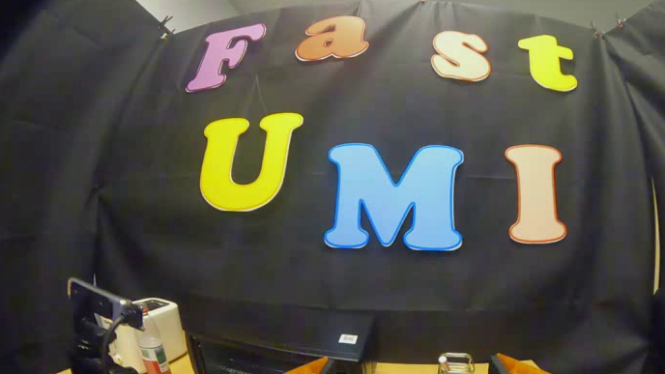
[request] From where this photo was taken, how far away is the oven at 288,360? (in mm) Use a full sentence.
[reply] The image puts the oven at 288,360 at a depth of 424 mm.
[request] Distance of the point at 187,91 from the lens? (in mm) Use a full sentence.
[reply] The camera is separated from the point at 187,91 by 971 mm.
[request] depth of the point at 463,11
(in mm) Use a full sentence.
[reply] From the lens, the point at 463,11 is about 850 mm away.
[request] Give me the range from the camera to the point at 610,148. (in mm) Use a full sentence.
[reply] From the lens, the point at 610,148 is about 618 mm away.
[request] The point at 333,16 — depth? (in mm) Use a full sentence.
[reply] The distance between the lens and the point at 333,16 is 944 mm.
[request] How far into the scene is the point at 549,334, counting from the camera? (in mm) Use a full sentence.
[reply] From where the picture was taken, the point at 549,334 is about 566 mm away.
